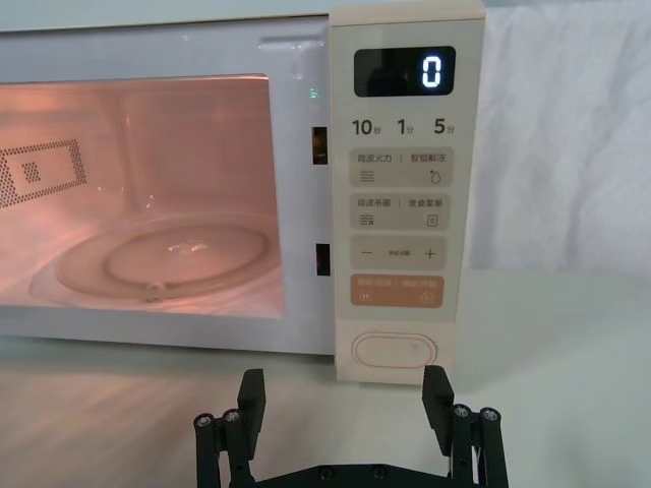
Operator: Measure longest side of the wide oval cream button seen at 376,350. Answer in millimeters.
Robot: 58 mm
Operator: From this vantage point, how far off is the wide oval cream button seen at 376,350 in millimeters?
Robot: 276 mm
